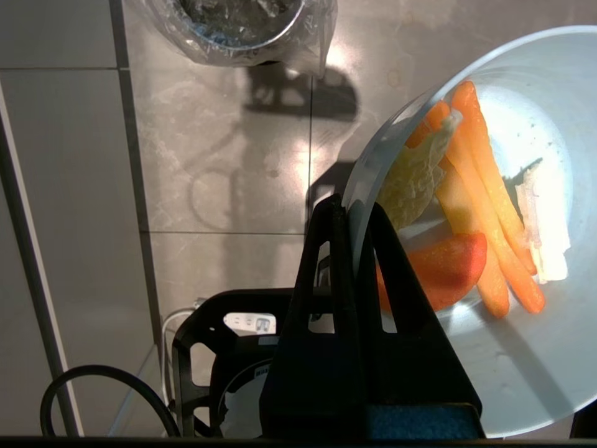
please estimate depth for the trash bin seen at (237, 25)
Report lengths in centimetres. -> 58.6
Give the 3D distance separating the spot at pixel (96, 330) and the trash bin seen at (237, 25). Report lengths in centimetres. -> 52.6
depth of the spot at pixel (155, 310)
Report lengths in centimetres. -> 102.8
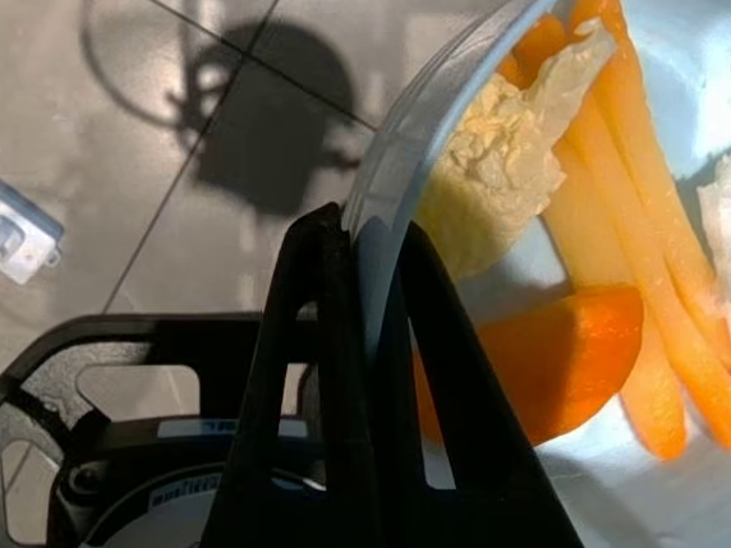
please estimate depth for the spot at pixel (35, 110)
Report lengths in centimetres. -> 67.0
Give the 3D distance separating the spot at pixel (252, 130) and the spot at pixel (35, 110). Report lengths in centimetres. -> 18.2
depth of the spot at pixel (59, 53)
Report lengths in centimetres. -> 65.7
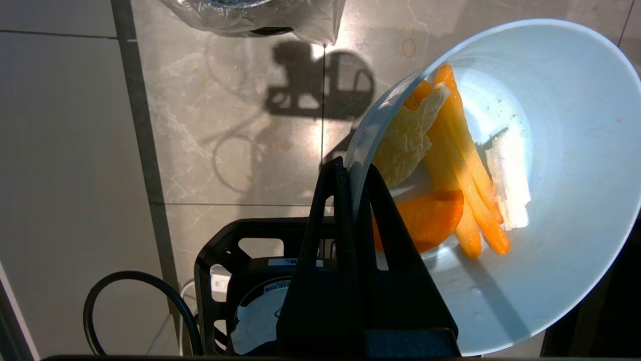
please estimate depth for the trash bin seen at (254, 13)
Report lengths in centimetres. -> 39.1
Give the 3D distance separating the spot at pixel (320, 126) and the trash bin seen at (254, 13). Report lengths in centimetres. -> 34.1
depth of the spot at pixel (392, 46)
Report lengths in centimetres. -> 66.0
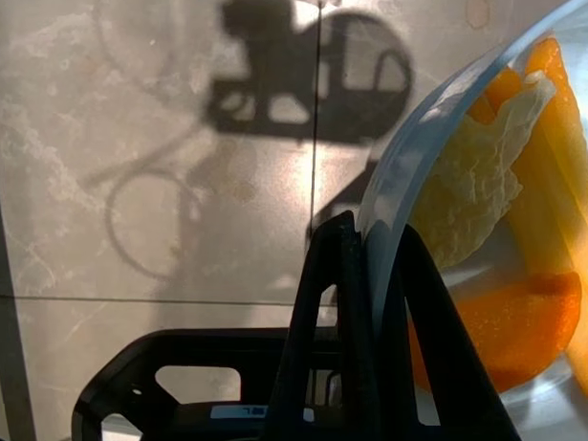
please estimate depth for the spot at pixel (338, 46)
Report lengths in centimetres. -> 68.4
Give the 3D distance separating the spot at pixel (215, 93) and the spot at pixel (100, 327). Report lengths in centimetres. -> 33.3
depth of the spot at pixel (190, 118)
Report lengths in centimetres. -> 70.8
